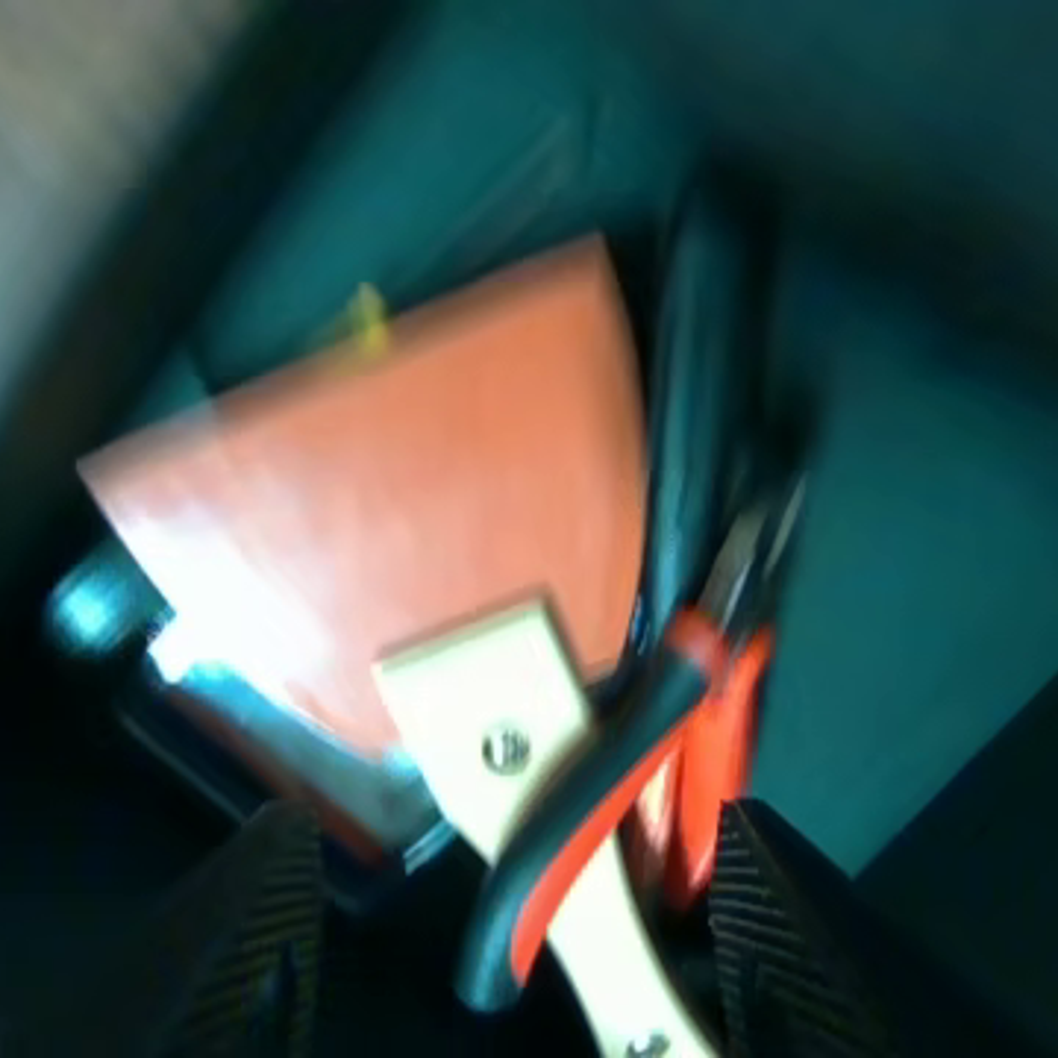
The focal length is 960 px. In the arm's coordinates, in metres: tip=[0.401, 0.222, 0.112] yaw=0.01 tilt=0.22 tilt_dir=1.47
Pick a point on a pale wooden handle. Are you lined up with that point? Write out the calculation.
Pale wooden handle: pixel (480, 686)
Where the gripper would land: (504, 623)
Gap right in the picture ≈ -0.004 m
Gap up in the picture ≈ -0.013 m
Picture right, in the arm's axes = (cos(yaw), sin(yaw)) = (cos(0.01), sin(0.01)) = (1.000, 0.010)
Picture up, in the arm's axes = (-sin(yaw), cos(yaw)) = (-0.010, 1.000)
Move = gap right × picture right + gap up × picture up = -0.004 × (1.000, 0.010) + (-0.013) × (-0.010, 1.000) = (-0.004, -0.013) m
Goal = tip + move = (0.401, 0.222) + (-0.004, -0.013) = (0.397, 0.209) m
Distance to move = √((-0.004)² + (-0.013)²) = 0.014 m
Lined up (within 0.02 m)? 0.014 < 0.02, so yes
